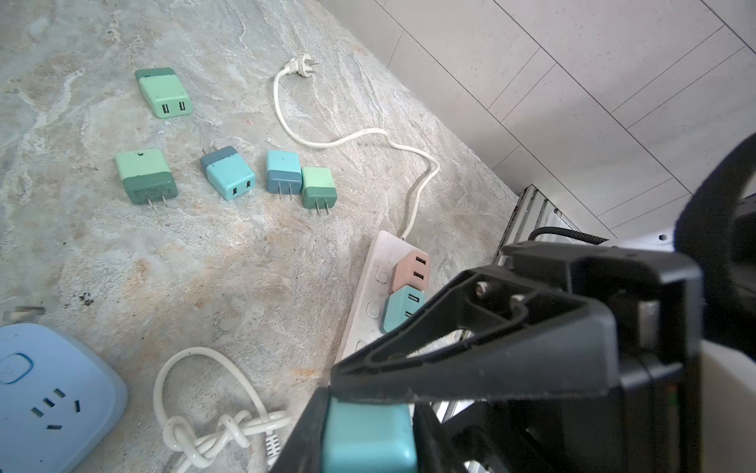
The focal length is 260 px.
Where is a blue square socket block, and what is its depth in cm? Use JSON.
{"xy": [284, 170], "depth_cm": 32.6}
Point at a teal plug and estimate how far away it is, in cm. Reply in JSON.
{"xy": [405, 301], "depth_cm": 26.3}
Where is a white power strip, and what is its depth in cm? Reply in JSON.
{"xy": [390, 248], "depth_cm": 33.6}
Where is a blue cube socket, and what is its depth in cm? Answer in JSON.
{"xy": [226, 171], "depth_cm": 29.8}
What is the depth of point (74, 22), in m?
0.33
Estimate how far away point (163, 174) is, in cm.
27.0
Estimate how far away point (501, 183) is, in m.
0.55
